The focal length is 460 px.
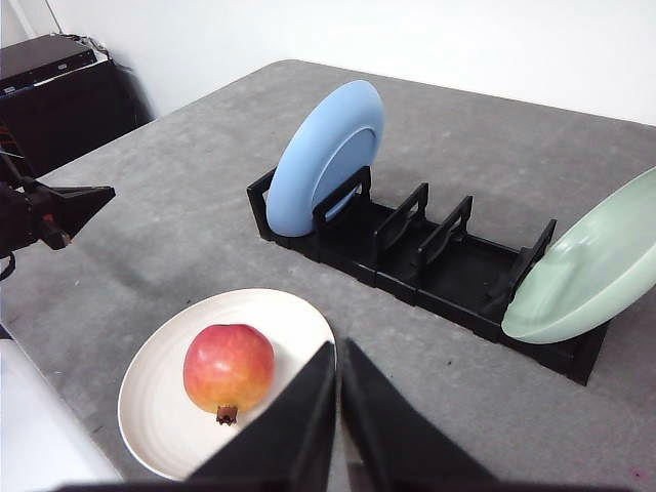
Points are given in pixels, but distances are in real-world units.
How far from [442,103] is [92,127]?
131.2 cm

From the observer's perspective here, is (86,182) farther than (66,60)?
No

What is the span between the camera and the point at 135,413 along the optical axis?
419mm

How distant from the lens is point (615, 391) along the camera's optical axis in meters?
0.395

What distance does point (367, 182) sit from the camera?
58.8 cm

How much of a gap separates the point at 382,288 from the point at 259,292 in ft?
0.443

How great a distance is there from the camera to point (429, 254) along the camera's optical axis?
484 mm

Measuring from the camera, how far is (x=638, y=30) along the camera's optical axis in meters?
0.635

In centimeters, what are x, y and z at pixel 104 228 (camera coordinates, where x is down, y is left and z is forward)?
(-2.4, 33.4, 66.9)

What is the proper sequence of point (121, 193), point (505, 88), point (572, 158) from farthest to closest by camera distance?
1. point (505, 88)
2. point (121, 193)
3. point (572, 158)

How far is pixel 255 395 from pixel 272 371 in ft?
0.083

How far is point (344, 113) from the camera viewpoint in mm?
465

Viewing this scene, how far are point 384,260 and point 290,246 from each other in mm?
126

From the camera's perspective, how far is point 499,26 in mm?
751

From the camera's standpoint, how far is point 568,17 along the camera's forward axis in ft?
2.237

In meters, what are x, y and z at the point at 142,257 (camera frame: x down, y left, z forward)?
(0.017, 0.254, 0.609)

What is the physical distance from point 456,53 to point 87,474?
808 millimetres

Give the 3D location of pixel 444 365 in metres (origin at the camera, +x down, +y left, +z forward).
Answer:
(0.113, -0.100, 0.434)

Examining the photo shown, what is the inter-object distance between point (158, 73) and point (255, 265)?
1.222 m

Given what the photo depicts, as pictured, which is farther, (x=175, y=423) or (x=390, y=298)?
(x=390, y=298)

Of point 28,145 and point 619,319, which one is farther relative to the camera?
point 28,145

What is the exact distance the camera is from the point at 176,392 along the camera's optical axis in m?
0.441

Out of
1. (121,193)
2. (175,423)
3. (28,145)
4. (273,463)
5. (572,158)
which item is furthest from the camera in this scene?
(28,145)
